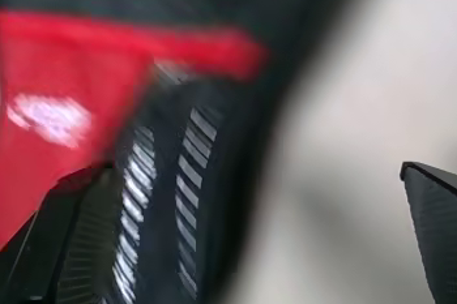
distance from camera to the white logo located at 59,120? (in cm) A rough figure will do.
approximately 19cm
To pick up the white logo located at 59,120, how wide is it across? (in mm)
approximately 15mm
